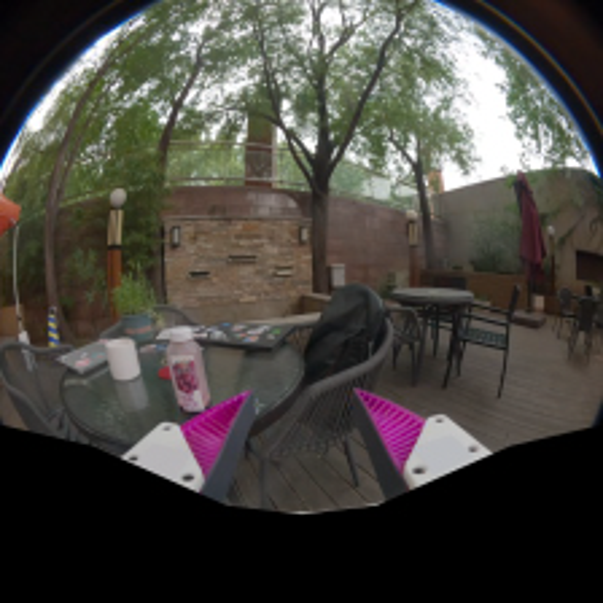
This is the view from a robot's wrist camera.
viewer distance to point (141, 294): 0.77 metres
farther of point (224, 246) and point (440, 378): Point (224, 246)
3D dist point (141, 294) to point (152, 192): 2.61 metres
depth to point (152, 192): 2.43 metres
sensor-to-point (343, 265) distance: 4.67 metres
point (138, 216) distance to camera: 2.40 metres
